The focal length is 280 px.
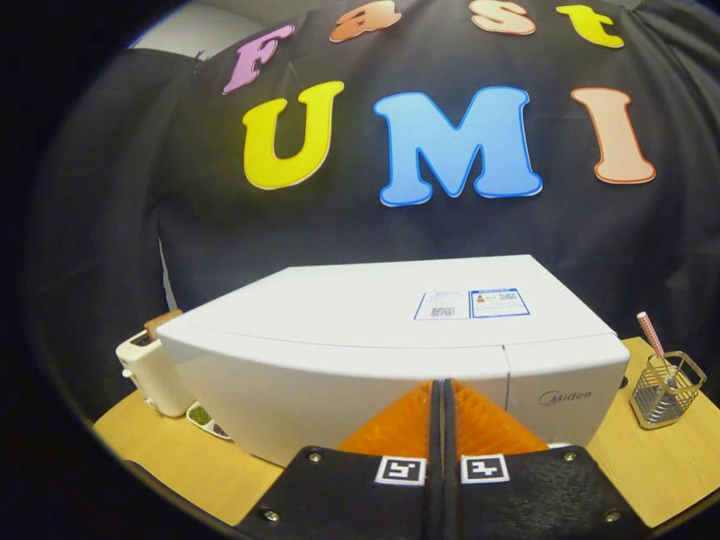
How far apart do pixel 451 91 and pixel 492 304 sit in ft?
1.83

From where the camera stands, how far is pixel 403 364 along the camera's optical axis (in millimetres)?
138

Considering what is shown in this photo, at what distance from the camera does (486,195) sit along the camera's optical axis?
19.55 inches

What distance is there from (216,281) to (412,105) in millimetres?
763

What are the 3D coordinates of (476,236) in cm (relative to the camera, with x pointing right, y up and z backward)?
(22.7, 7.8, -52.3)

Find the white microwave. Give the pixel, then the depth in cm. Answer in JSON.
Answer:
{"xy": [395, 337], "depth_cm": 16.9}

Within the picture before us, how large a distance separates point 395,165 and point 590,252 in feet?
1.51

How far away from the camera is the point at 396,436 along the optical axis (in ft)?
0.29

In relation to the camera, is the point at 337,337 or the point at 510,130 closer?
the point at 337,337

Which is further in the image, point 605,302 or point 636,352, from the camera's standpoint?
point 605,302

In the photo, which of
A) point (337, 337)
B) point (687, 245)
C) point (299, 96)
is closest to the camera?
point (337, 337)

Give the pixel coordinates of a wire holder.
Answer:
[667,390]

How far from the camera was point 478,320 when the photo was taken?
172 mm

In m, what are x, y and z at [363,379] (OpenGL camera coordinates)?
(-0.001, -0.065, -0.140)

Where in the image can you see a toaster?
(147, 372)

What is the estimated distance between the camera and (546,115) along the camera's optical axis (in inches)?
16.15

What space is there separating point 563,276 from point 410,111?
521 mm

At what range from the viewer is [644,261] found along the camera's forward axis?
381 millimetres

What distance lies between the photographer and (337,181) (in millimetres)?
613

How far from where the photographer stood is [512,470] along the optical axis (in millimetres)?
53
